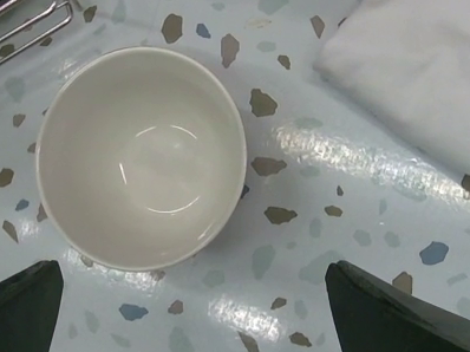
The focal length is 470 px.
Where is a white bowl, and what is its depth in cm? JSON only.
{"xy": [143, 145], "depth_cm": 30.4}
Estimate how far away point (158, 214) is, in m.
0.302
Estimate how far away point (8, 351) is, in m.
0.109
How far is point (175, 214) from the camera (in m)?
0.299
